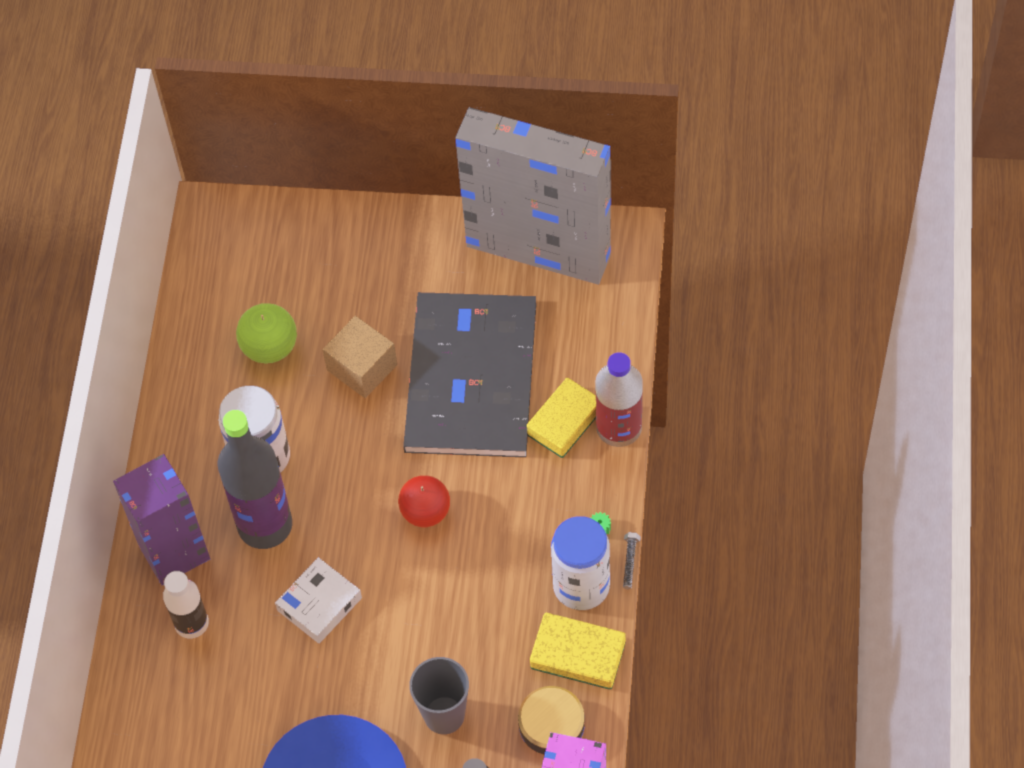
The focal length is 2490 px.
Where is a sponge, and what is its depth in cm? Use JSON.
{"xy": [578, 651], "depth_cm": 324.2}
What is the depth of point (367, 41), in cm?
478.3
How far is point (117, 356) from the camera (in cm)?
333.6
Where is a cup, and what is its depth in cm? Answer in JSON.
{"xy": [440, 693], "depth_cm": 323.6}
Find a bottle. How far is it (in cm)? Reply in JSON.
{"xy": [619, 402], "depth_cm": 330.4}
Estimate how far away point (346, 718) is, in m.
3.222
